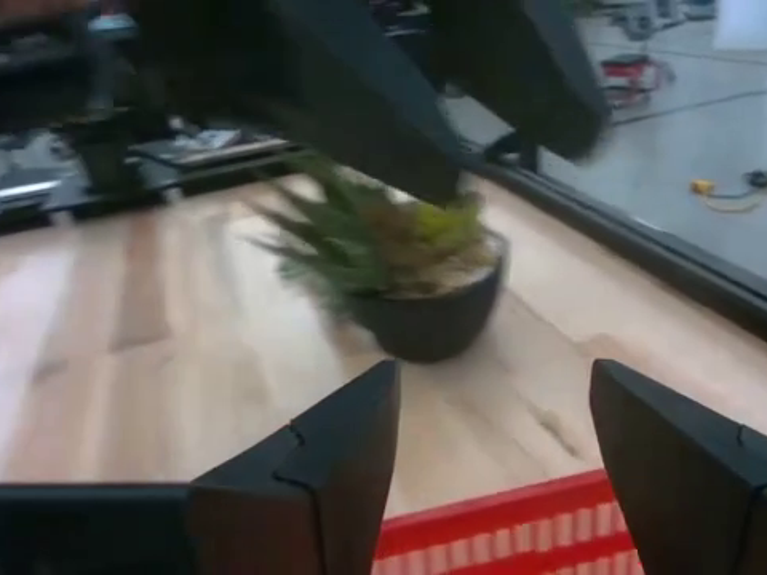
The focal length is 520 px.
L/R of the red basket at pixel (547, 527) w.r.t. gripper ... right
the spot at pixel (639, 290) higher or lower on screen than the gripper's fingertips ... higher
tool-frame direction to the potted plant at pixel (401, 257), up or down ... down
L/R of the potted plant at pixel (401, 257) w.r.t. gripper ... left
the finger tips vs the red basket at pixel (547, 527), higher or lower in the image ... higher
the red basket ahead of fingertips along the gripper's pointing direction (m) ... 0.035
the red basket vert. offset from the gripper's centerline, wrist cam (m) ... 0.076 down
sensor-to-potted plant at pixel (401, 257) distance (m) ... 0.266
